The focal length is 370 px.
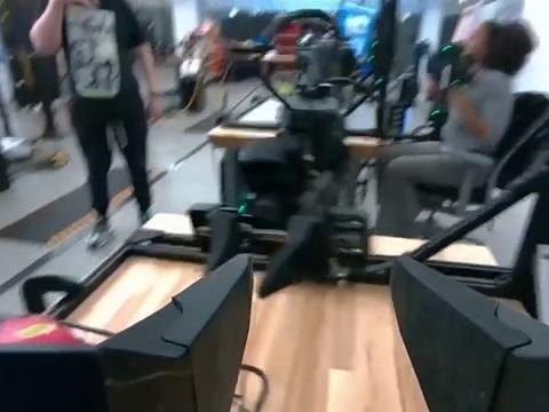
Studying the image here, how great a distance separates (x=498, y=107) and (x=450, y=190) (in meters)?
0.442

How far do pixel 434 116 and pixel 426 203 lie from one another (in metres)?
0.434

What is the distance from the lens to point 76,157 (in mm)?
3911

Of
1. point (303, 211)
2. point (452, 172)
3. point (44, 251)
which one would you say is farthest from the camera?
point (44, 251)

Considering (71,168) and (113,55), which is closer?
(113,55)

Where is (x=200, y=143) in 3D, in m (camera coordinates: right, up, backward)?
(-0.852, 0.724, -4.376)

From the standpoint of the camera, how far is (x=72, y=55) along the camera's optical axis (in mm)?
1993

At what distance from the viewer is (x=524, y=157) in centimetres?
180.9

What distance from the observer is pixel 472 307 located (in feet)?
0.229

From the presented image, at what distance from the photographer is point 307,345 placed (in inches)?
20.74

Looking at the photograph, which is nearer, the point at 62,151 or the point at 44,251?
the point at 44,251

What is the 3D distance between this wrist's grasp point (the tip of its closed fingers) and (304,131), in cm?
27.4

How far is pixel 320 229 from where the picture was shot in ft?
1.145

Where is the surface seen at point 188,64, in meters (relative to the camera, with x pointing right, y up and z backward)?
(-1.223, 2.011, -5.353)

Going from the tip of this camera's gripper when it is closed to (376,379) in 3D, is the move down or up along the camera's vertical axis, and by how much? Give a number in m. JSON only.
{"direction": "down", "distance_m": 0.206}

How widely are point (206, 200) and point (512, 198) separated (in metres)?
2.594

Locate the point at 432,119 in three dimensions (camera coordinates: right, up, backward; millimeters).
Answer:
(776, 423, -1772)

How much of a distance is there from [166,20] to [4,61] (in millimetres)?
2161

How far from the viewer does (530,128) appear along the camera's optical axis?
1755 mm

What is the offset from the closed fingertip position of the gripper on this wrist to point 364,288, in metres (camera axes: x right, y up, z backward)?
(0.141, -0.125, -0.532)

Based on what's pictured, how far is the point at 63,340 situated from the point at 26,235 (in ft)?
8.588

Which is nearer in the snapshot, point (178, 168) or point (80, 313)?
point (80, 313)

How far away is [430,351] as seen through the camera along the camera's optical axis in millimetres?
79

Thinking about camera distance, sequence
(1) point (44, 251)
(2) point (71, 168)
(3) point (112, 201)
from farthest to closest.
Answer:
(2) point (71, 168) > (3) point (112, 201) > (1) point (44, 251)

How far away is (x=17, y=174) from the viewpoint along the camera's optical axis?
3.490m

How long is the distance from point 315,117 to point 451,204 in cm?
173.1

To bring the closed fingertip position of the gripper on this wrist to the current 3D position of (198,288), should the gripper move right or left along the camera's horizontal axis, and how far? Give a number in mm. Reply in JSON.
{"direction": "left", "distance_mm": 33}
